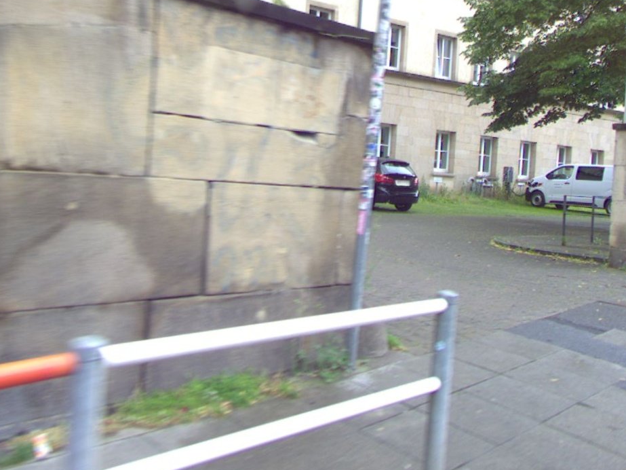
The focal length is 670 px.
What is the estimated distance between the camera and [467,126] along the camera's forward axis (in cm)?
2973

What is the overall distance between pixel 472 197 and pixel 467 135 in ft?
9.51

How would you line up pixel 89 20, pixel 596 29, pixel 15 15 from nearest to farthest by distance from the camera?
pixel 15 15 < pixel 89 20 < pixel 596 29

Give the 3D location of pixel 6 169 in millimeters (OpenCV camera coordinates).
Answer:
(-1364, -273, 2844)

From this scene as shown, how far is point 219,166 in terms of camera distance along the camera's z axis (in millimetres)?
3723

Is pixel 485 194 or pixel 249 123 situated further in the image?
pixel 485 194

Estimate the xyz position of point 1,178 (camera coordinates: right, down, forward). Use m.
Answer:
(-1.38, -0.24, 2.84)

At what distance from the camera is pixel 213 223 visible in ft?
12.3

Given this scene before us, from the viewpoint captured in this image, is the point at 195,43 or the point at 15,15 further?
the point at 195,43

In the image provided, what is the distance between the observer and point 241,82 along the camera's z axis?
12.3 feet

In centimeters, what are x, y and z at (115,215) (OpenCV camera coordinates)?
(-97, -9, 324)

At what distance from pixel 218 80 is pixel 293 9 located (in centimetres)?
66

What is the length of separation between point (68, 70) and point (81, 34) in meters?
0.18

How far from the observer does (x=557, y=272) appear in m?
8.80

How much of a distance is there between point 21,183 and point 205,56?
1233 mm

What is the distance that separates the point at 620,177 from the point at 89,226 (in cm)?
848

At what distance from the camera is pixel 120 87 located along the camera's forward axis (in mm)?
3194

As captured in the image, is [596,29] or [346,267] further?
[596,29]

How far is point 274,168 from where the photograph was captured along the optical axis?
13.2 ft

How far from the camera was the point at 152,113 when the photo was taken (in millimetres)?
3386

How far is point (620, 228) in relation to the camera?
9.81 m

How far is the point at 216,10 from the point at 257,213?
1.14 metres

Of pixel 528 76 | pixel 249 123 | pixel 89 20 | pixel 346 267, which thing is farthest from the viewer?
pixel 528 76
